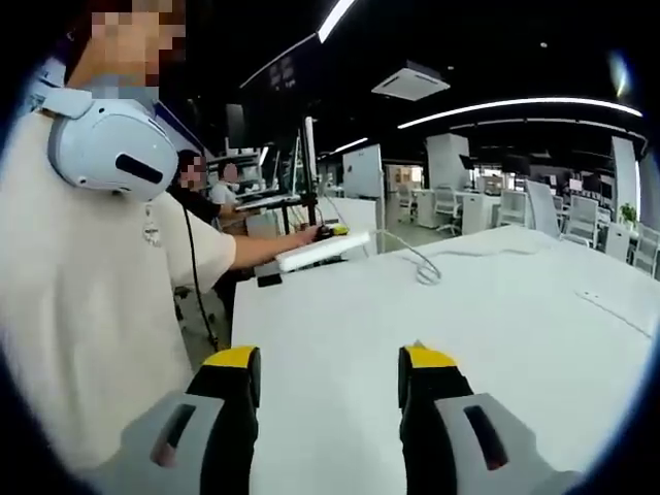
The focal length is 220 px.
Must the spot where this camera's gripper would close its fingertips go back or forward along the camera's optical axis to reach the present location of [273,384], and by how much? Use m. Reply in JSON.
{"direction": "forward", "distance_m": 0.054}

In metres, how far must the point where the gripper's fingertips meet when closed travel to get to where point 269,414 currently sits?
0.110

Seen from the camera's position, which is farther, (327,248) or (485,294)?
(327,248)

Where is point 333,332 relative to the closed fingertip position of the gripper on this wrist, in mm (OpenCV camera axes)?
(-5, 48, 134)

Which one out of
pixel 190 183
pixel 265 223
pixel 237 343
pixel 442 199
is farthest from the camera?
pixel 442 199

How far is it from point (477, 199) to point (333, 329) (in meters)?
3.466

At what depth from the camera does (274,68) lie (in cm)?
72.4

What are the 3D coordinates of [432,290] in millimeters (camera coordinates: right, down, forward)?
(177, 67, 338)

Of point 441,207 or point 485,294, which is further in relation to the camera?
point 441,207

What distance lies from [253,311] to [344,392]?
20.3 cm

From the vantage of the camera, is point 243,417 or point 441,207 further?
point 441,207

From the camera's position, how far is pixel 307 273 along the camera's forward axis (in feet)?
1.491

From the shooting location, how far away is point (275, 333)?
0.264 metres

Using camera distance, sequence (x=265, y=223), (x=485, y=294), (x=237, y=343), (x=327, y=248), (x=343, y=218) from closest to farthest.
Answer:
(x=237, y=343), (x=485, y=294), (x=327, y=248), (x=265, y=223), (x=343, y=218)

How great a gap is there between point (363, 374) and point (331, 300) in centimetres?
16.0

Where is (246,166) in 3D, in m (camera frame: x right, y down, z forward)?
(-1.707, -1.757, 4.070)

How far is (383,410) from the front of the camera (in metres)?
0.144

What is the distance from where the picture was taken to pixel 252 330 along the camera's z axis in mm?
271

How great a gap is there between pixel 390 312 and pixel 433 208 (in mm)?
3956

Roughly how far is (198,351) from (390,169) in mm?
4978

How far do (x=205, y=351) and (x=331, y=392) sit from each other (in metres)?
1.315

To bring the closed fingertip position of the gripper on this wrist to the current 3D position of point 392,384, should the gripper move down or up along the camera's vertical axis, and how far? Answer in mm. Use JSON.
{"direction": "down", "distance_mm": 71}

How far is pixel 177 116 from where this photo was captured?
2420 mm

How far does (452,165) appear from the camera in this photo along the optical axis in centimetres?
457.7

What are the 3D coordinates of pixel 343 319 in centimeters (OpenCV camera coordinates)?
(2.1, 9.4, 28.8)

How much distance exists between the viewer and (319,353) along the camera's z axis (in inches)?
8.93

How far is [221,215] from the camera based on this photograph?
132.0 centimetres
